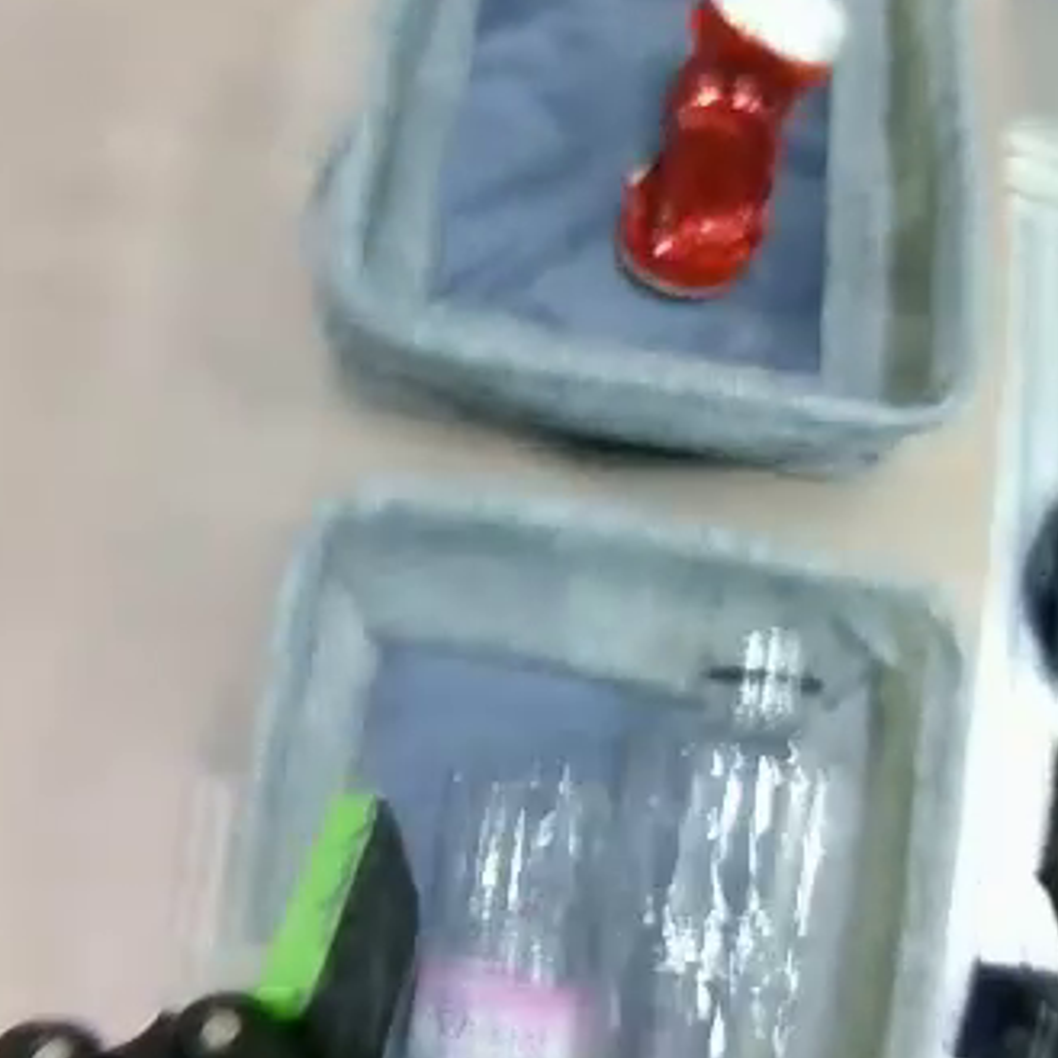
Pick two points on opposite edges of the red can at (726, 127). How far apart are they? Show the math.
Actual size ≈ 4.3 cm
Opposite edges: (666, 103), (779, 148)
Size in pixels = √((779 - 666)² + (148 - 103)²) = 122 px
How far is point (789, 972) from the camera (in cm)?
34.7
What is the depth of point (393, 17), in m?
0.384
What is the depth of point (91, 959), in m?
0.376
